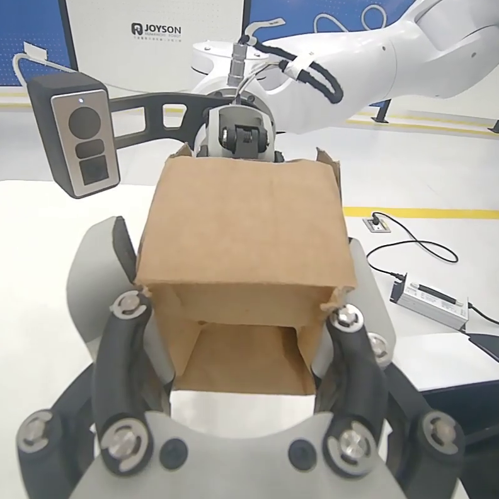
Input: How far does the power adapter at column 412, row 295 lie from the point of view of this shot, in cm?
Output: 117.0 cm
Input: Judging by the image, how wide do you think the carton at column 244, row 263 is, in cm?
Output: 6.9 cm
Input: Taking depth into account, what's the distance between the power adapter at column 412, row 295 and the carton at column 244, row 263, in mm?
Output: 1283 mm
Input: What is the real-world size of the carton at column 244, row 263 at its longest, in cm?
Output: 9.7 cm
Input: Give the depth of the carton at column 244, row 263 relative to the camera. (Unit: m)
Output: 0.096 m
